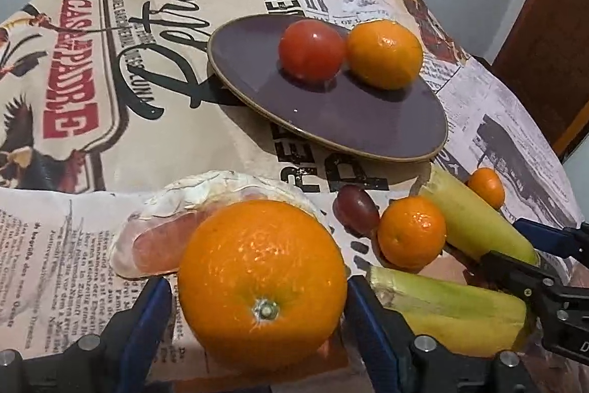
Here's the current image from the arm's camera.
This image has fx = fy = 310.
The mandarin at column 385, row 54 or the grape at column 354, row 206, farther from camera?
the mandarin
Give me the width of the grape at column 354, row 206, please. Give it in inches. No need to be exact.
~1 inch
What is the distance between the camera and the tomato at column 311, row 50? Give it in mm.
~193 millimetres
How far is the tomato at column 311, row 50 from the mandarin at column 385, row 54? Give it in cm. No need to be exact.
~6 centimetres
